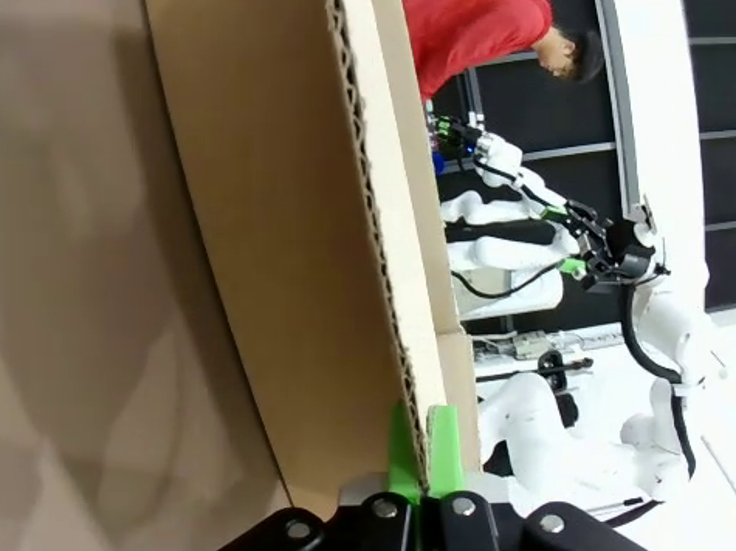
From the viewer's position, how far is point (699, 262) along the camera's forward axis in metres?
4.624

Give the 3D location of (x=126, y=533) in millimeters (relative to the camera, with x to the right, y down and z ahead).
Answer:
(-78, 81, 155)

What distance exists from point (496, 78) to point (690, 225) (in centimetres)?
221.1

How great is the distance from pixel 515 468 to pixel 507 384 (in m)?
0.169

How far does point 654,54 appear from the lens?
160.89 inches

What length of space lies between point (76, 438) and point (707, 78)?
533.2 cm

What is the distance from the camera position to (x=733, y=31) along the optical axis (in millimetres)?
3941

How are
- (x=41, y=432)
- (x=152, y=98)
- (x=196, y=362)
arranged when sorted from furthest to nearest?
(x=196, y=362) → (x=152, y=98) → (x=41, y=432)

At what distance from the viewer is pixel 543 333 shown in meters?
5.538

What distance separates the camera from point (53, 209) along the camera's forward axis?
150mm

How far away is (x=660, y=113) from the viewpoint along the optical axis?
424.9 cm

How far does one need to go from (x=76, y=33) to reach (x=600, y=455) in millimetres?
1139

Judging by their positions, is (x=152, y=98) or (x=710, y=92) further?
(x=710, y=92)

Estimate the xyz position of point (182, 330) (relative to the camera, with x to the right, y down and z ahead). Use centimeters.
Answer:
(-7.6, 2.2, 22.0)

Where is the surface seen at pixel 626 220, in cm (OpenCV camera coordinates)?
(39.1, -8.6, 78.9)

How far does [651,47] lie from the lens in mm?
4069

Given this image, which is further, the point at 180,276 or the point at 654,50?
the point at 654,50

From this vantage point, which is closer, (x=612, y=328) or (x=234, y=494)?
(x=234, y=494)

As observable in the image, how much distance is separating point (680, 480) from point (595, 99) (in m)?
4.288

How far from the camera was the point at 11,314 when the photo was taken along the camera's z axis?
128 mm

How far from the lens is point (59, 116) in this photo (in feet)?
0.512

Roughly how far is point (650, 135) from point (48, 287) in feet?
16.485

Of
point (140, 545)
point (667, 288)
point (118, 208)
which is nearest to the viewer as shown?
point (140, 545)
